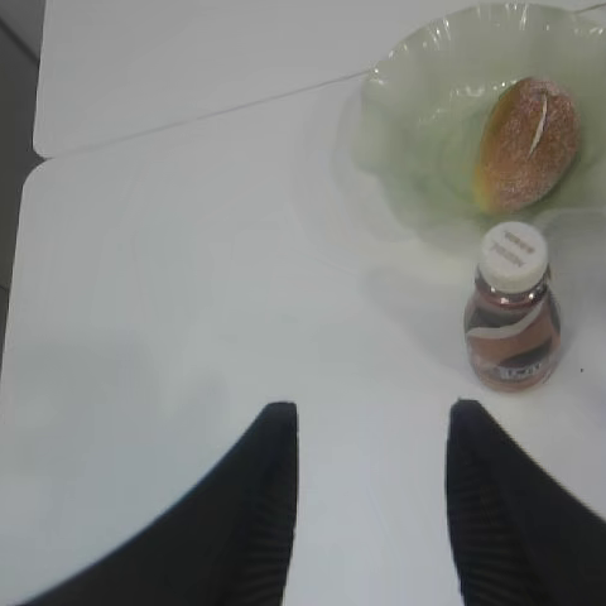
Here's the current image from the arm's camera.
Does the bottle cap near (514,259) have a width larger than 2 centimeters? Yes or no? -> Yes.
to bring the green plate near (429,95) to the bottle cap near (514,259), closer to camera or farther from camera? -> closer
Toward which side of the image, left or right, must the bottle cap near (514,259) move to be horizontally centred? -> left
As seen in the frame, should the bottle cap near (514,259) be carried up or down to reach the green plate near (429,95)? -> up
